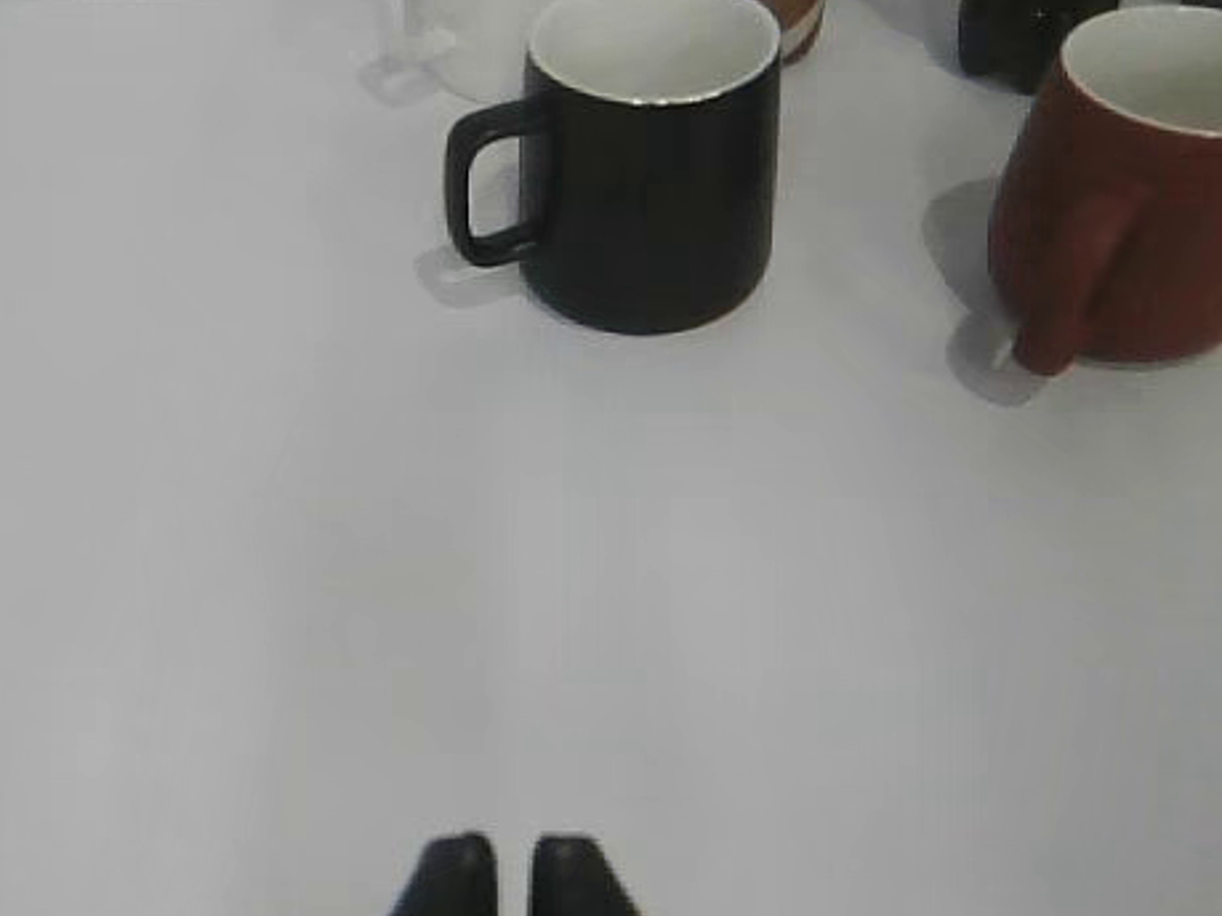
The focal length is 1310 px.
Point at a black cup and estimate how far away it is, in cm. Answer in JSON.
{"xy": [645, 121], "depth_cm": 39.4}
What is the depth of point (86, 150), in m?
0.55
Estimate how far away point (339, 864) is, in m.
0.32
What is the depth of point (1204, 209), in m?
0.38
